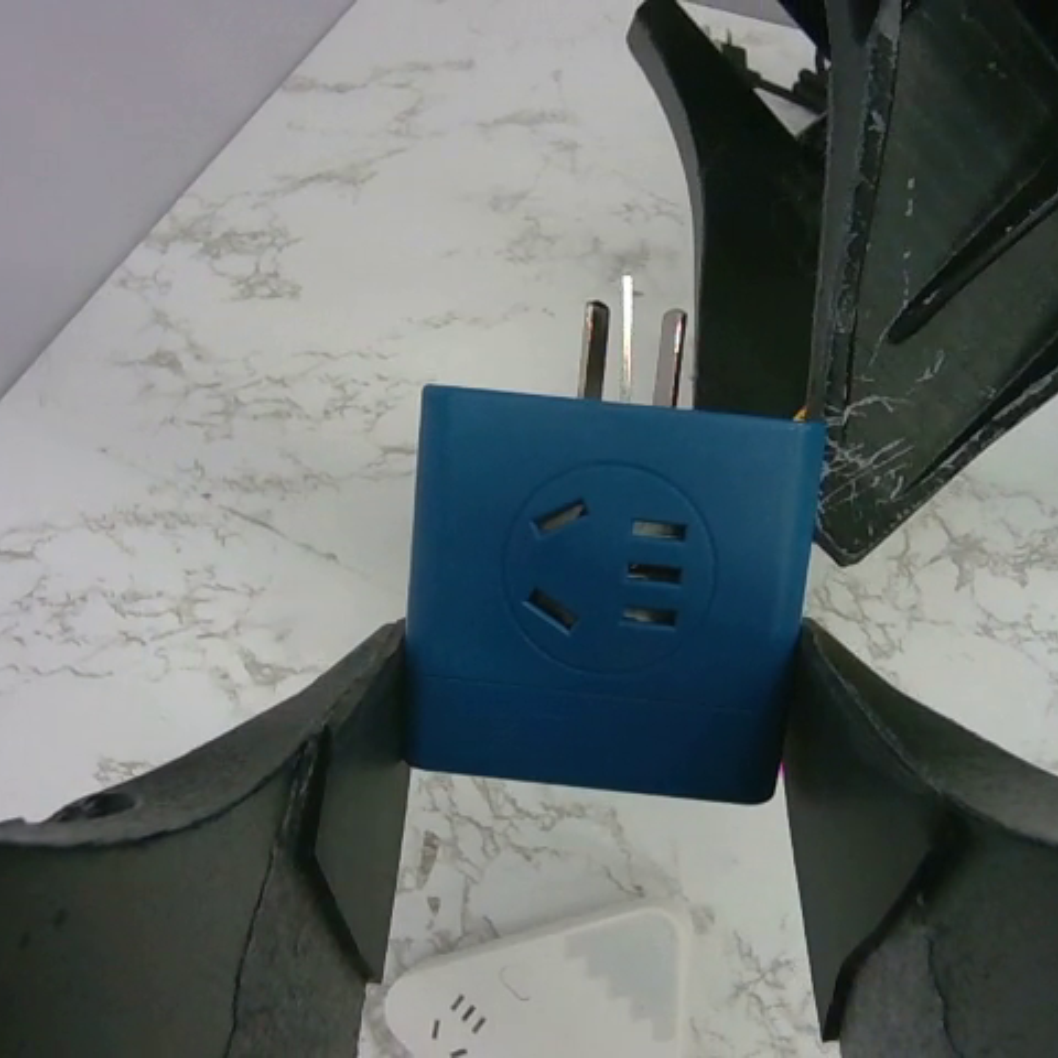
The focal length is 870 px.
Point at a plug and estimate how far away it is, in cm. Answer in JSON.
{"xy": [611, 560], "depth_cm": 12.3}
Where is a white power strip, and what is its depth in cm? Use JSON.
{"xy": [591, 986], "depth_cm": 35.4}
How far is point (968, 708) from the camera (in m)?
0.432
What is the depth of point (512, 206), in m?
0.595
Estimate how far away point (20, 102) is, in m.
0.503
